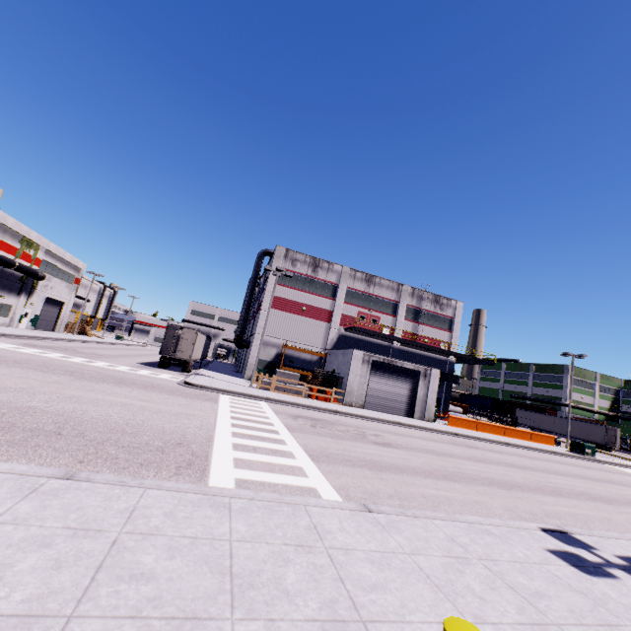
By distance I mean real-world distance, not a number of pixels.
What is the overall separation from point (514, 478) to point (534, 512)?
468cm

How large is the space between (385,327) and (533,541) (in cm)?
3194

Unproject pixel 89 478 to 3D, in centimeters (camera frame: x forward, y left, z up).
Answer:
(481, 345, -249)

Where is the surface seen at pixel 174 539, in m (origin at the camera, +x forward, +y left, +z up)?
(3.81, 1.71, -2.71)

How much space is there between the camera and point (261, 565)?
12.1 ft

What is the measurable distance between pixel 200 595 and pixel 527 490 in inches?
506

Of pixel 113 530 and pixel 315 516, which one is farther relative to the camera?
pixel 315 516

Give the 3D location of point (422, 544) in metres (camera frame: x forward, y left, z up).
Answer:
(5.05, -1.71, -3.67)

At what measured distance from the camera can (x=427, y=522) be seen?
600cm

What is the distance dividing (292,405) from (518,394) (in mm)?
75243

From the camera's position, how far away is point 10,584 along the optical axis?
272 centimetres

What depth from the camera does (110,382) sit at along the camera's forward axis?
15.4 m

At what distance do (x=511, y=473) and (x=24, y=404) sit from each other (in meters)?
18.2

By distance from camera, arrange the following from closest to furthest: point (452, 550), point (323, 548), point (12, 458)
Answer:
point (323, 548), point (452, 550), point (12, 458)

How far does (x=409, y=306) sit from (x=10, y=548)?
38881 millimetres

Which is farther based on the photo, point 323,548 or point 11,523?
point 323,548

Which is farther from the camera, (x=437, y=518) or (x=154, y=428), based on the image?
(x=154, y=428)

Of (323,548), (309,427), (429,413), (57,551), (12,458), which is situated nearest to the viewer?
(57,551)

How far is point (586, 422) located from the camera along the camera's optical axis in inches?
1877

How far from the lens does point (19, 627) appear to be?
237cm

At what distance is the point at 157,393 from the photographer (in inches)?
588

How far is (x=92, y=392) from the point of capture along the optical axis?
478 inches

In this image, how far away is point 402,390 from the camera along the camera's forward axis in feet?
95.0
